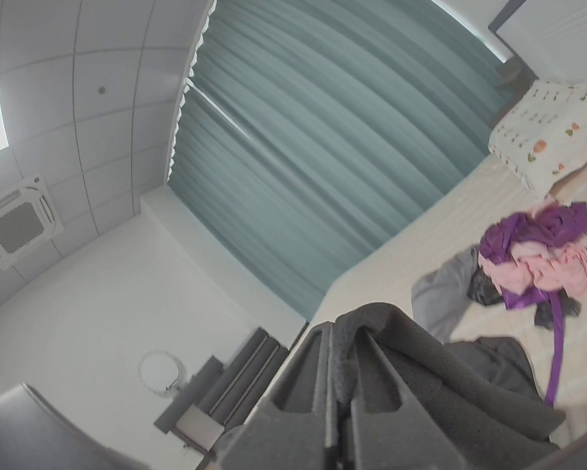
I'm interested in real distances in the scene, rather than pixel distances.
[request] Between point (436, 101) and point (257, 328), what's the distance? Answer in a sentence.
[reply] Taking depth into account, point (436, 101) and point (257, 328) are 2.98 m apart.
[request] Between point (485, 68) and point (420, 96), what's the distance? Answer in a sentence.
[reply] Taking depth into account, point (485, 68) and point (420, 96) are 0.47 m apart.
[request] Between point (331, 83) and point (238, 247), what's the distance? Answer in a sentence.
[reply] Taking depth into account, point (331, 83) and point (238, 247) are 2.26 m apart.
